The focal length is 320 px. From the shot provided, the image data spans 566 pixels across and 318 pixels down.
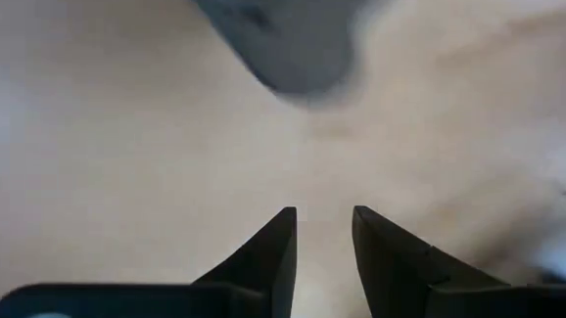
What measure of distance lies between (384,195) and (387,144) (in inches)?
2.03

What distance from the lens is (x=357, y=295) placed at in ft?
1.093

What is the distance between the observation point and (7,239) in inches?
6.36

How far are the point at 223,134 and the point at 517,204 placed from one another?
1.358 ft

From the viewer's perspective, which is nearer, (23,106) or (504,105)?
(23,106)

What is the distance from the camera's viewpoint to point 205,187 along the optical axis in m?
0.196

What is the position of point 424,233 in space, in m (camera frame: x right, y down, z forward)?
(0.153, 0.080, 0.334)

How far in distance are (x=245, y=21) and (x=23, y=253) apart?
16.7 cm

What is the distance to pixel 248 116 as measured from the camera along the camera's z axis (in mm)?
187

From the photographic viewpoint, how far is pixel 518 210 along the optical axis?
0.413m

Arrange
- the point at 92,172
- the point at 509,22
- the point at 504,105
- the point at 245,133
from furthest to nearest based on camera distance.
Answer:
the point at 504,105, the point at 509,22, the point at 245,133, the point at 92,172

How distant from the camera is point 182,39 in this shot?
0.507ft

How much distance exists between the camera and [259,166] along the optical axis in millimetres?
206

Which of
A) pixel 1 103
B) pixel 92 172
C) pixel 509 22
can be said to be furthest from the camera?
pixel 509 22

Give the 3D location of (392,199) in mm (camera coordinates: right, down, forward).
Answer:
(99, 36, 282)

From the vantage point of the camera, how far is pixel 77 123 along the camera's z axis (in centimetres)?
15.2

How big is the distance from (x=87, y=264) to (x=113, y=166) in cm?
6.5

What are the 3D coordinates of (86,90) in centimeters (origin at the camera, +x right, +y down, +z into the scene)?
(-9.0, -3.1, 14.8)

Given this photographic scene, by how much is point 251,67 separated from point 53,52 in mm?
89

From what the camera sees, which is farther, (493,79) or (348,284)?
(348,284)

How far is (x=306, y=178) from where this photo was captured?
0.745ft

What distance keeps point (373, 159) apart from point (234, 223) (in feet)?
0.386

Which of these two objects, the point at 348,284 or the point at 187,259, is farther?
the point at 348,284
